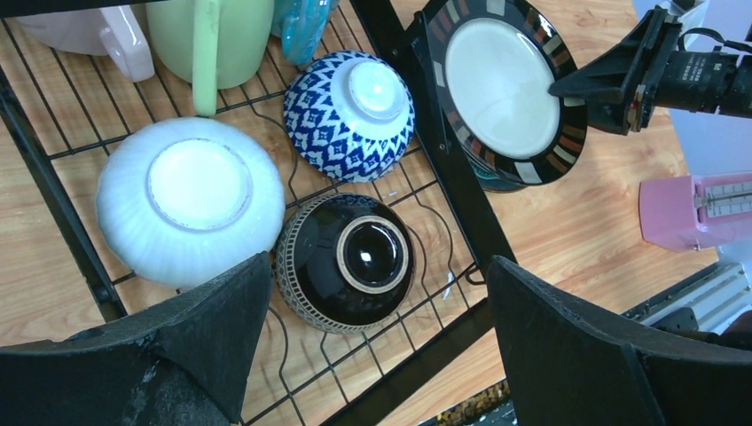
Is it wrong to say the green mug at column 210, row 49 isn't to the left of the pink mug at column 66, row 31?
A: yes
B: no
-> B
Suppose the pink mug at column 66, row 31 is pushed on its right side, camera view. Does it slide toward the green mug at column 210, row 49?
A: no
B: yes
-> A
